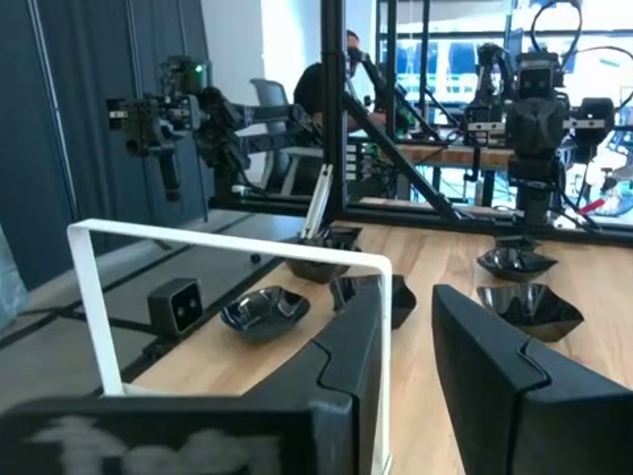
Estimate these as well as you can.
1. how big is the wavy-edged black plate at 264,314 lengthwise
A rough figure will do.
roughly 84 millimeters
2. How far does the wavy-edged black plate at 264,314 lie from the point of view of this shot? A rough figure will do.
roughly 434 millimeters
